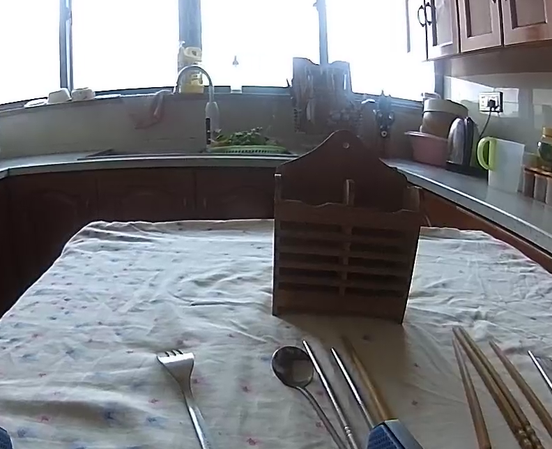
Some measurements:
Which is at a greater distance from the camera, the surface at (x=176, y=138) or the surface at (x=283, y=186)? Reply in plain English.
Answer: From the camera's viewpoint, the farther of the surface at (x=176, y=138) and the surface at (x=283, y=186) is the surface at (x=176, y=138).
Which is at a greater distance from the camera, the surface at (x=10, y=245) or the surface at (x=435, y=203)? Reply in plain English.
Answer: From the camera's viewpoint, the farther of the surface at (x=10, y=245) and the surface at (x=435, y=203) is the surface at (x=10, y=245).
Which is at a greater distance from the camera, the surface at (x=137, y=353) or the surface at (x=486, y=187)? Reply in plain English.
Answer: From the camera's viewpoint, the farther of the surface at (x=137, y=353) and the surface at (x=486, y=187) is the surface at (x=486, y=187).
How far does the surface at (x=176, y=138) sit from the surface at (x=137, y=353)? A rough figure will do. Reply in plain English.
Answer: The direct distance between the surface at (x=137, y=353) and the surface at (x=176, y=138) works out to 6 feet.
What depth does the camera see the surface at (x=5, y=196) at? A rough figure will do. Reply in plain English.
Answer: Along the camera's viewing axis, the surface at (x=5, y=196) is 4 feet out.
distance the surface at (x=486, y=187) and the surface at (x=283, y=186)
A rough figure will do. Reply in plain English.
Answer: The distance of the surface at (x=486, y=187) from the surface at (x=283, y=186) is about 4 feet.
